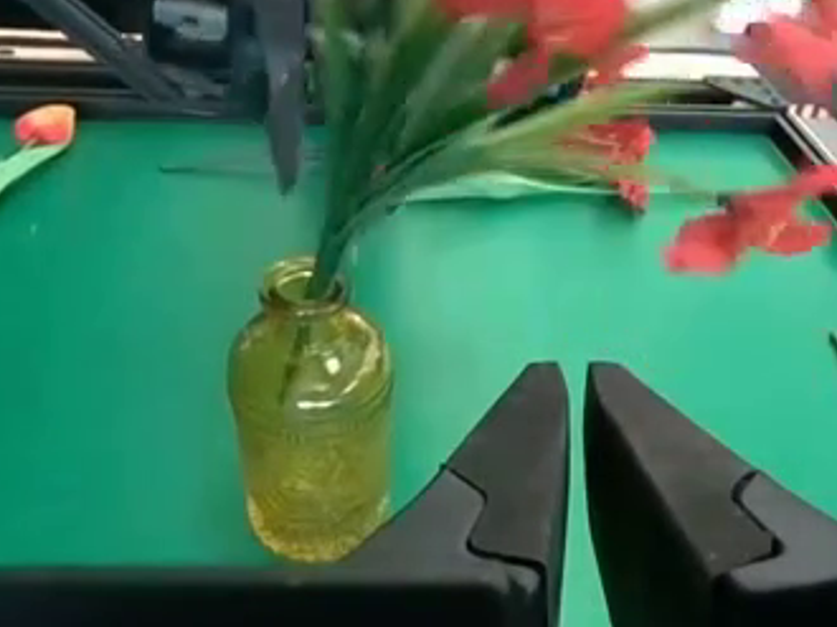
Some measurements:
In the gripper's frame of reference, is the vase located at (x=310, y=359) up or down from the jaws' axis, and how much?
The gripper should go 8.0cm down.
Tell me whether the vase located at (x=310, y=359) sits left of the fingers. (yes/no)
yes
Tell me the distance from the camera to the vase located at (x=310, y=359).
Depth: 29.5cm.
